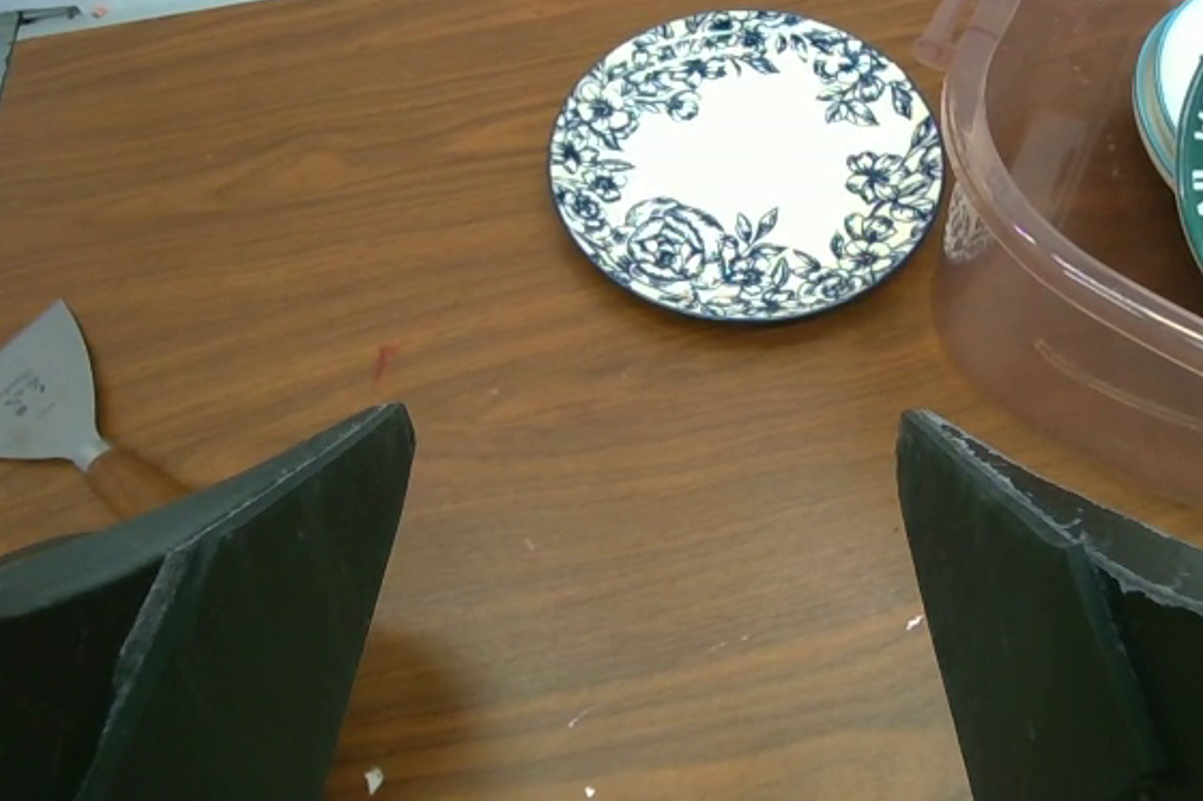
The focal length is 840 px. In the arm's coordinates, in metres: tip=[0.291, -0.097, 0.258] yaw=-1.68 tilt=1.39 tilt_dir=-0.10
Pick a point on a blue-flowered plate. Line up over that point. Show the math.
Blue-flowered plate: pixel (748, 155)
Where the gripper would land: (697, 649)
Gap right in the image ~ 0.031 m
Gap up in the image ~ 0.258 m
Image right, in the arm's axes = (cos(yaw), sin(yaw)) = (cos(-1.68), sin(-1.68)) = (-0.109, -0.994)
Image up, in the arm's axes = (-sin(yaw), cos(yaw)) = (0.994, -0.109)
Move = gap right * image right + gap up * image up = 0.031 * (-0.109, -0.994) + 0.258 * (0.994, -0.109) = (0.253, -0.059) m
Target = tip + move = (0.291, -0.097) + (0.253, -0.059) = (0.544, -0.156) m
Length of the move = sqrt(0.253**2 + (-0.059)**2) = 0.260 m
Lined up already (within 0.02 m)? 0.260 >= 0.02, so no
